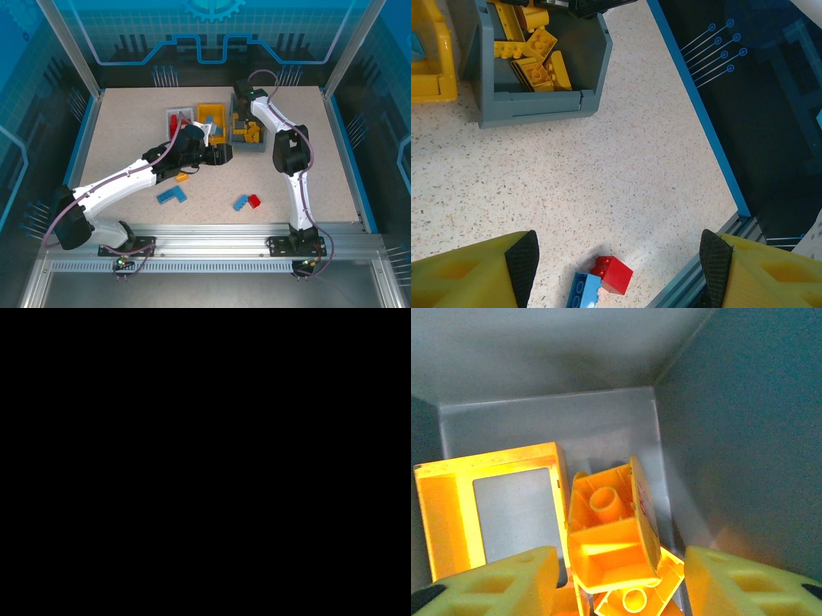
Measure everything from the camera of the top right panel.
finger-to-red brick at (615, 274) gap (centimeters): 24.8
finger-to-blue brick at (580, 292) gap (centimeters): 23.8
